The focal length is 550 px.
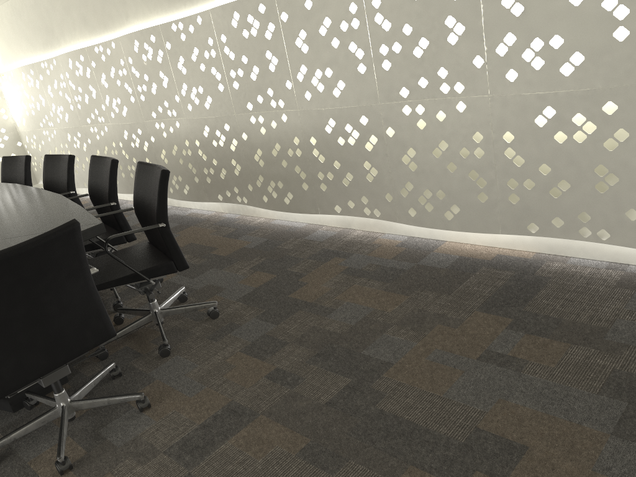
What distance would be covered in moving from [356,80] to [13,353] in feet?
6.48

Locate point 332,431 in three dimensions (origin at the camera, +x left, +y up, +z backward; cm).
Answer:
(-5, -60, -172)

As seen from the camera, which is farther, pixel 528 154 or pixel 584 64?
pixel 528 154

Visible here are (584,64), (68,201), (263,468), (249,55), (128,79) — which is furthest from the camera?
(128,79)

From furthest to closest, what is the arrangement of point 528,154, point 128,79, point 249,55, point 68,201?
point 128,79
point 249,55
point 68,201
point 528,154

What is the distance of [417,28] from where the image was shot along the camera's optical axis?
2487mm

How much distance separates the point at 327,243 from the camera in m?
3.23

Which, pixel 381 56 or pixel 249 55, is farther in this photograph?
pixel 249 55

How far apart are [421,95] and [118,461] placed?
6.55 ft

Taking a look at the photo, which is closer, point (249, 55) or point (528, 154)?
point (528, 154)

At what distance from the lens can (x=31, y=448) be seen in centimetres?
195

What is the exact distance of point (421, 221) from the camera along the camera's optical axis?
113 inches

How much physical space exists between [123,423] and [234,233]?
1.90 m

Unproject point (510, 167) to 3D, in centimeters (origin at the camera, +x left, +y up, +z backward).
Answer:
(-85, 32, -244)

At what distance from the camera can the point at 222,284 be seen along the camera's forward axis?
297 cm

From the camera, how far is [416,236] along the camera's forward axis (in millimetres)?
3057

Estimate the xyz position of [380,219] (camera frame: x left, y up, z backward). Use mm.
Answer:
(-353, 107, -3115)

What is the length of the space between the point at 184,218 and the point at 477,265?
8.33 feet

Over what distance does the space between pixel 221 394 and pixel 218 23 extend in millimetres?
2327

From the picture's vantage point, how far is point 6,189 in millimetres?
3231

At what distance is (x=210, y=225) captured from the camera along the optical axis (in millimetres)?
4044

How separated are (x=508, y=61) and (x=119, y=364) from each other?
2.08 m

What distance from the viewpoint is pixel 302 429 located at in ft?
5.76
